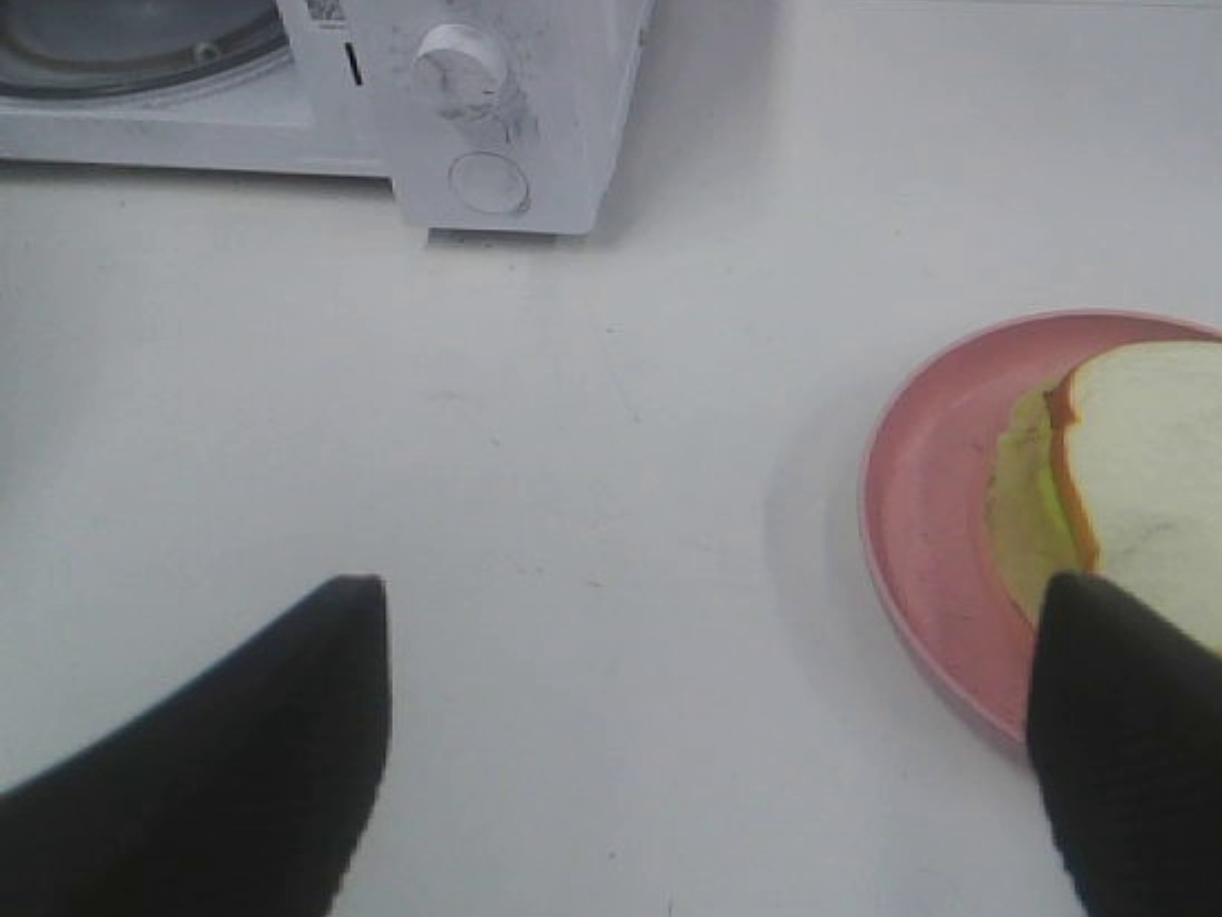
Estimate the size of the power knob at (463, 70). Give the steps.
Actual size ≈ 3.8 cm
Edge pixels: (411, 70), (509, 70)
Apparent size = 509 - 411 = 98 px
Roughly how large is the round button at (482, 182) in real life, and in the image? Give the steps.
Actual size ≈ 3.5 cm
Edge pixels: (451, 182), (527, 182)
Apparent size = 527 - 451 = 76 px
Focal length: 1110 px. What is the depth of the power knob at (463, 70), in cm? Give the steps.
Depth = focal length × actual size / apparent size = 1110 × 3.8 / 98 = 43.0 cm
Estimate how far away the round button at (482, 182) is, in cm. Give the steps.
Depth = focal length × actual size / apparent size = 1110 × 3.5 / 76 = 51.1 cm
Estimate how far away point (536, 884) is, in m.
0.352
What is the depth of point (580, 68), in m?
0.466
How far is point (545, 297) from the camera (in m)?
0.525
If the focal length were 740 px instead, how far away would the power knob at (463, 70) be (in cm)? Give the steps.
Depth = focal length × actual size / apparent size = 740 × 3.8 / 98 = 28.7 cm
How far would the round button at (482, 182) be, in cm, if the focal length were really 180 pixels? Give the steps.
Depth = focal length × actual size / apparent size = 180 × 3.5 / 76 = 8.3 cm
